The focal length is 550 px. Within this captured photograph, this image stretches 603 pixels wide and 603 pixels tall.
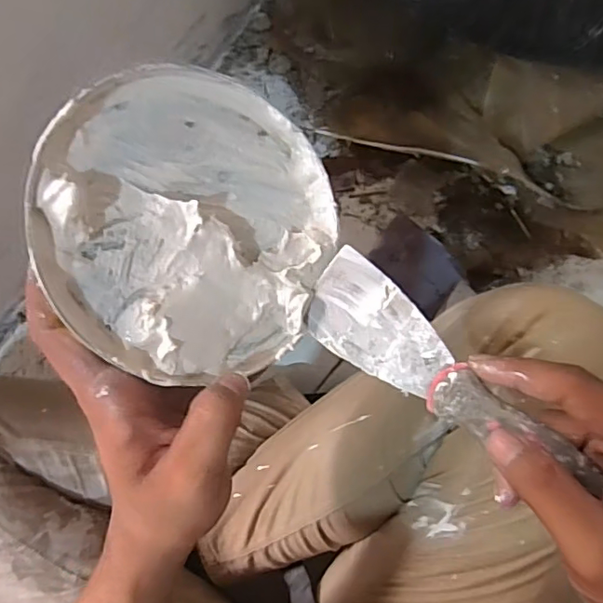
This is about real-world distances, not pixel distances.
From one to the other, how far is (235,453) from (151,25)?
38.2 cm

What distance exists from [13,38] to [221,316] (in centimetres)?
25.6

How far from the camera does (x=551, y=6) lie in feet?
1.806

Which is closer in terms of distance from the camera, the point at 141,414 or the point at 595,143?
the point at 141,414

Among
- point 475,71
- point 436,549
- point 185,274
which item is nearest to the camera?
point 185,274

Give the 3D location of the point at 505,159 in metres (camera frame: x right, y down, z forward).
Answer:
(0.207, -0.138, 0.563)

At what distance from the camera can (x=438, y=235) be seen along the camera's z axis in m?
0.614

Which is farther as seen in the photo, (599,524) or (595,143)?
(595,143)

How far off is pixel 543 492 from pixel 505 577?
0.160m

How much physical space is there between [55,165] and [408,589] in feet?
1.125

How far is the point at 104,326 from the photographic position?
10.88 inches

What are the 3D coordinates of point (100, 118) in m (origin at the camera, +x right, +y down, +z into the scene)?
(-0.092, -0.081, 0.273)

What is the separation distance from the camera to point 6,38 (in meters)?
0.398

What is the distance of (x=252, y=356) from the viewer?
306 millimetres

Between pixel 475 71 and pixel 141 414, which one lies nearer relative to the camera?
pixel 141 414

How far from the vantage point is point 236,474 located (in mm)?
485

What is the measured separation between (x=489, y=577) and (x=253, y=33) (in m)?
0.590

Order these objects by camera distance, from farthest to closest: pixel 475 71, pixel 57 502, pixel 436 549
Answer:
pixel 475 71 > pixel 57 502 > pixel 436 549

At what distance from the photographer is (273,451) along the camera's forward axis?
0.474m

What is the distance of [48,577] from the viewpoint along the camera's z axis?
1.318 feet

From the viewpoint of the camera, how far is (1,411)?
1.435 feet

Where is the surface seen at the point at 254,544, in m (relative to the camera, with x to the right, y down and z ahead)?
(-0.041, 0.217, 0.461)

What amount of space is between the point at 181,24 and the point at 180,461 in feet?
1.477
